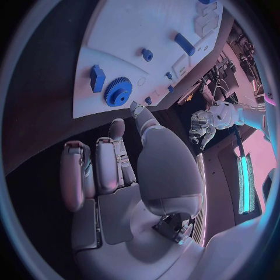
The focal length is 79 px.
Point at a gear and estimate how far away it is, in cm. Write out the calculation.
Location: (118, 91)
Opposite edges: (106, 103), (129, 81)
Apparent span = sqrt((129 - 106)**2 + (103 - 81)**2) = 32 px
Actual span ~ 5.5 cm
Depth = focal length * actual span / apparent span = 79 * 5.5 / 32 = 13.6 cm
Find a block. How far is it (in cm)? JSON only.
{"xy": [97, 77], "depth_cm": 7.3}
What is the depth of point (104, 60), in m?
0.079
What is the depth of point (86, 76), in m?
0.081
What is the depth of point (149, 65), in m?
0.121
